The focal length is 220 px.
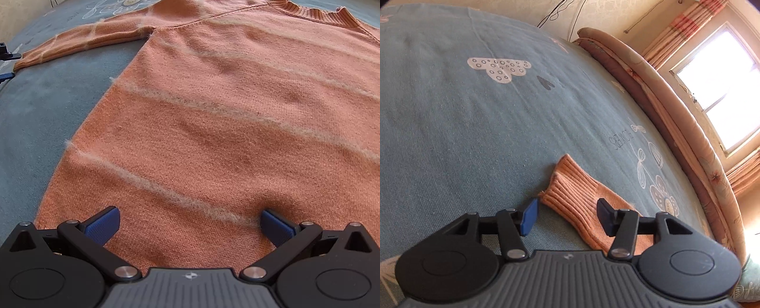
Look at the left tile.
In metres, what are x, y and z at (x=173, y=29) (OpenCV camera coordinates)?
(-0.024, -0.182, 0.280)

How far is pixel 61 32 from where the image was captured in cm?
43.8

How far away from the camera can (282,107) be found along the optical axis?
19.0 cm

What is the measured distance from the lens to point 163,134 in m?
0.19

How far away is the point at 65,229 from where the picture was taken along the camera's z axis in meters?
0.08

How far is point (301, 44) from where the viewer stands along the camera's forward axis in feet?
0.80

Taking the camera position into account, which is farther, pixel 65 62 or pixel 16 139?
pixel 65 62

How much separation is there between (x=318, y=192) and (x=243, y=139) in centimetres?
7.5

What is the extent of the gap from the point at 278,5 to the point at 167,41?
0.791 ft

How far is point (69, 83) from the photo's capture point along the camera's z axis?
278mm

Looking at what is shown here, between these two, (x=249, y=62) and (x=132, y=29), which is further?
(x=132, y=29)

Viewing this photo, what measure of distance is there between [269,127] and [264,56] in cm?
11.2

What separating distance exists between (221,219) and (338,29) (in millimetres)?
362

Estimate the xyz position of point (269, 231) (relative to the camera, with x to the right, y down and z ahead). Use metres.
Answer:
(0.046, 0.046, 0.116)

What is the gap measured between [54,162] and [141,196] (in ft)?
0.39

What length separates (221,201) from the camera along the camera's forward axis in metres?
0.15

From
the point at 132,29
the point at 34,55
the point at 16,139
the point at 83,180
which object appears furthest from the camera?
the point at 34,55

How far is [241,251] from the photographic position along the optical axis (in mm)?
132

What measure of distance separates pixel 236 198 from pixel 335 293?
11.3 centimetres

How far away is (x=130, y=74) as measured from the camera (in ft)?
0.78

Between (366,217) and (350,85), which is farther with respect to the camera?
(350,85)

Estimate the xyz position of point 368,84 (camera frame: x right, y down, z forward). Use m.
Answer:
(0.217, -0.087, 0.188)

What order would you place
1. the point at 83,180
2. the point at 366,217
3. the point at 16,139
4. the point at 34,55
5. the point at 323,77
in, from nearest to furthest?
the point at 366,217
the point at 83,180
the point at 323,77
the point at 16,139
the point at 34,55
